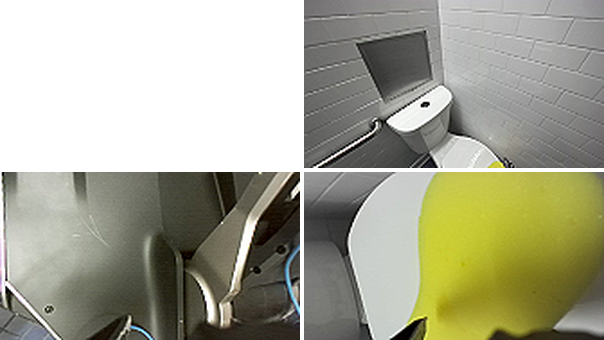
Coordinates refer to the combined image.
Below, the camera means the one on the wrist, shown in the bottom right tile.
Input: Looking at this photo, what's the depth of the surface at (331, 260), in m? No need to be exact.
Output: 0.36 m.
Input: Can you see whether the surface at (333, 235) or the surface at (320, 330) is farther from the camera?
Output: The surface at (333, 235).
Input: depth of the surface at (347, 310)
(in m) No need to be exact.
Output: 0.36 m.
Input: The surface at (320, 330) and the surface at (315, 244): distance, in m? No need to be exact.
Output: 0.20 m.
